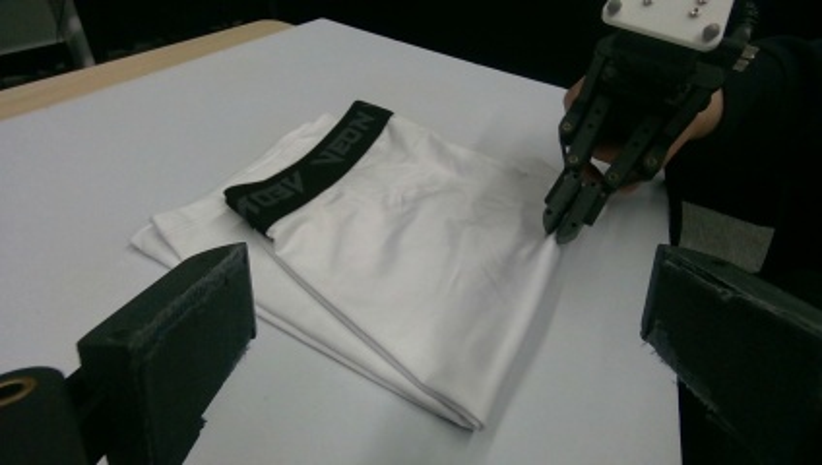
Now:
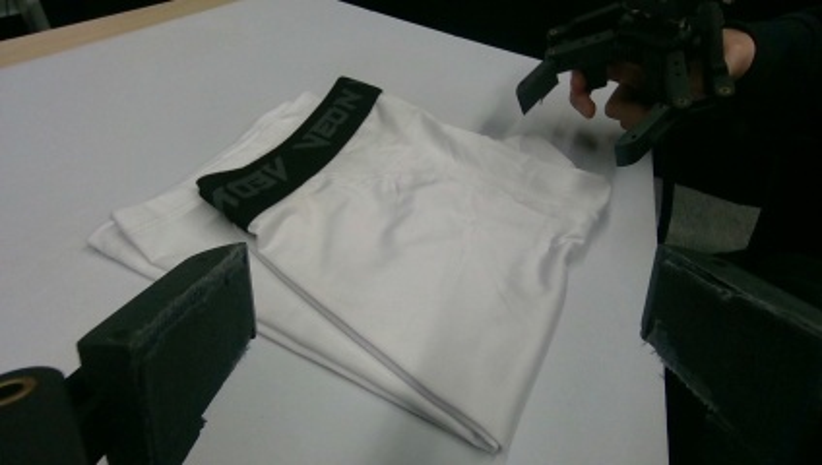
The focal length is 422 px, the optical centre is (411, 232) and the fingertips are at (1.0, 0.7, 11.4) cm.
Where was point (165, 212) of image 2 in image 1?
[196, 217]
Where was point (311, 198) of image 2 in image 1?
[324, 208]
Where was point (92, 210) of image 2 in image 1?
[135, 214]
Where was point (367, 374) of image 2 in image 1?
[366, 365]
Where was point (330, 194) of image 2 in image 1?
[342, 205]
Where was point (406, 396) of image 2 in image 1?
[399, 383]
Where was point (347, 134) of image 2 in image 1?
[360, 152]
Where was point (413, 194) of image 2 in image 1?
[417, 206]
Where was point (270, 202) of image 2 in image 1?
[287, 211]
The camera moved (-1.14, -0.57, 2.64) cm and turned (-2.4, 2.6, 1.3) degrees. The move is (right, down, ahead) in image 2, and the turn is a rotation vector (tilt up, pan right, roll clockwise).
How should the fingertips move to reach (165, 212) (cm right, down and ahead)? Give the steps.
Match in image 1: (196, 217)
Lens distortion: small
Without the rotation = (196, 217) rotated by (2.4, -2.6, -1.3) degrees = (170, 204)
Disparity in y = 204 - 212 = -8 px, too small to triangulate
Estimated depth ≈ 23.6 cm
Right of the camera ≈ -13.9 cm
Down from the camera ≈ -1.2 cm
Offset = (right, down, depth) - fingertips = (-13.9, -1.2, 23.6) - (1.0, 0.7, 11.4) = (-14.9, -1.9, 12.2) cm
If I closed now, would that point be between the fingertips? no
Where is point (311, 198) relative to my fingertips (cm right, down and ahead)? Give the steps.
Match in image 1: (324, 208)
Lens distortion: small
Without the rotation = (324, 208) rotated by (2.4, -2.6, -1.3) degrees = (303, 192)
Disparity in x = 303 - 311 = -8 px, too small to triangulate
Estimated depth ≈ 26.0 cm
Right of the camera = (x - centre x) * depth / focal length = (311 - 411) * 26.0 / 422 = -6.2 cm
Down from the camera = (y - centre y) * depth / focal length = (198 - 232) * 26.0 / 422 = -2.1 cm
Offset = (right, down, depth) - fingertips = (-6.2, -2.1, 26.0) - (1.0, 0.7, 11.4) = (-7.2, -2.8, 14.6) cm
If I closed now, would that point be between the fingertips? no
